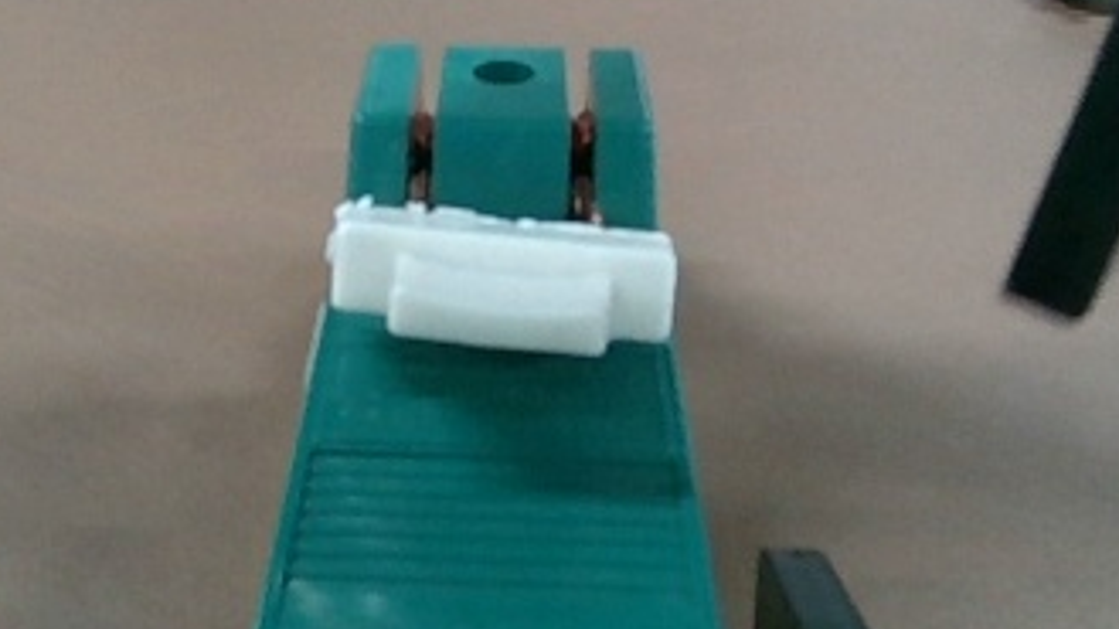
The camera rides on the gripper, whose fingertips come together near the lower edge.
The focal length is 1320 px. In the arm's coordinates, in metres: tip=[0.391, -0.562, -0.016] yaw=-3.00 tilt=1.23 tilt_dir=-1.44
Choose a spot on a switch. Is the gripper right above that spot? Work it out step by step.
Switch: pixel (494, 487)
Going straight down, the gripper lands at: (370, 625)
Offset right in the image ≈ 0.015 m
Offset up in the image ≈ -0.015 m, ignoring height (the point only appears above the landing spot because of the viewpoint)
Image right, in the arm's axes = (cos(yaw), sin(yaw)) = (cos(-3.00), sin(-3.00)) = (-0.990, -0.141)
Image up, in the arm's axes = (-sin(yaw), cos(yaw)) = (0.141, -0.990)
Move = offset right × image right + offset up × image up = 0.015 × (-0.990, -0.141) + (-0.015) × (0.141, -0.990) = (-0.017, 0.013) m
Goal = tip + move = (0.391, -0.562) + (-0.017, 0.013) = (0.374, -0.549) m
Distance to move = √((-0.017)² + 0.013²) = 0.021 m
Lined up (within 0.02 m)? 0.021 ≥ 0.02, so no
